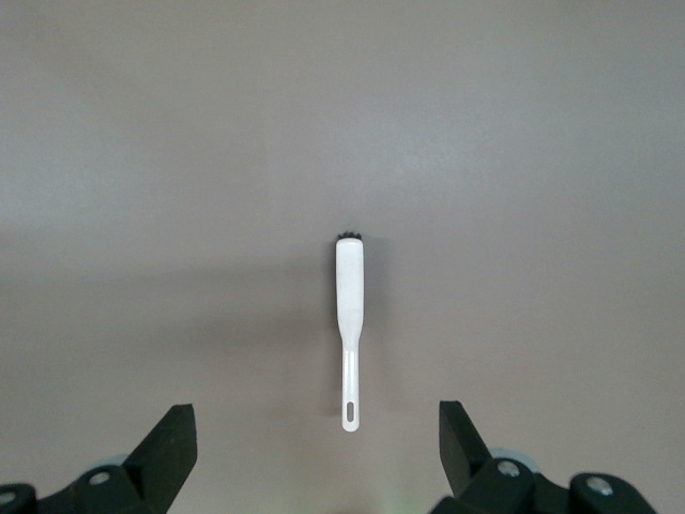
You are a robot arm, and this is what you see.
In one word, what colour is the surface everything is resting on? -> Grey
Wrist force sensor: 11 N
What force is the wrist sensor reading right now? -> The wrist force sensor is reading 11 N.
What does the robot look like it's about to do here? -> It seems to be getting ready to pick up the white brush.
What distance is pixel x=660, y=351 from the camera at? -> 65.0cm
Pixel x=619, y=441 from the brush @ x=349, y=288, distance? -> 52.0cm
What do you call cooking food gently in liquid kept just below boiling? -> Simmering
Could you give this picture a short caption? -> White brush between open gripper fingers
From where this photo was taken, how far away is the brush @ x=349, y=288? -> 60.0cm
